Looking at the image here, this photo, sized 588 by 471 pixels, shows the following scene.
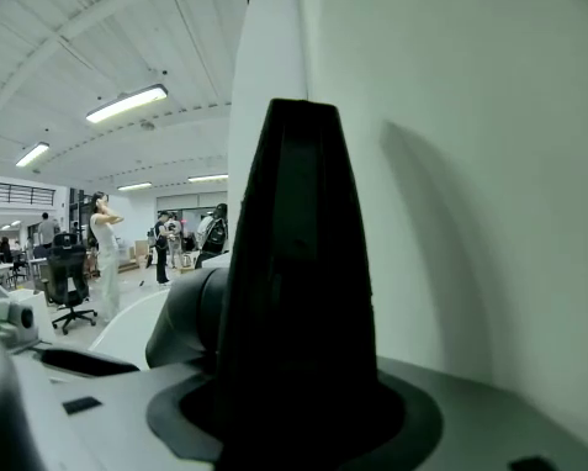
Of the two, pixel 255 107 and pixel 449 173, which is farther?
pixel 255 107

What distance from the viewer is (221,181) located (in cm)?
459.5

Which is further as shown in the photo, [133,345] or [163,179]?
[163,179]

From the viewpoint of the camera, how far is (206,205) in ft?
15.20

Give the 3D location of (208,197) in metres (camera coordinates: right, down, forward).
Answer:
(-2.218, -1.013, 4.619)

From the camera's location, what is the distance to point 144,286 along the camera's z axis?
3.43m

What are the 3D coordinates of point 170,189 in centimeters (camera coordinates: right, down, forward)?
(-341.7, -134.9, 461.5)

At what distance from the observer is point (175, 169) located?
4501 millimetres

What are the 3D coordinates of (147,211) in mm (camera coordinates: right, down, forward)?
(-4279, -792, 4639)

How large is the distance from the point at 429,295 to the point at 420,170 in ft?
0.23

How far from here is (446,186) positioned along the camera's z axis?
74 mm

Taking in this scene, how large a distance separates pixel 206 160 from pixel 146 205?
2.28 m

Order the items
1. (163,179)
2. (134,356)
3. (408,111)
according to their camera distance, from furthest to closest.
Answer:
1. (163,179)
2. (134,356)
3. (408,111)

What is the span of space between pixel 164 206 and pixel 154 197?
45.1cm

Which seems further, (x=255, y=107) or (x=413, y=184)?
(x=255, y=107)

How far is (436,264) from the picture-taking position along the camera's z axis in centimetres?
8.3

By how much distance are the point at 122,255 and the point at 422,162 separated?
23.003 ft

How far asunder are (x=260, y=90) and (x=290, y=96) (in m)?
0.09

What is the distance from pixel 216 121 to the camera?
8.550 feet

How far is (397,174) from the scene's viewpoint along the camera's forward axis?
11.5cm

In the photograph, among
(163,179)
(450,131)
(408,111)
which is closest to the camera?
(450,131)

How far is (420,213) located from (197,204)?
5291mm

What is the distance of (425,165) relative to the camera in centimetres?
8.7
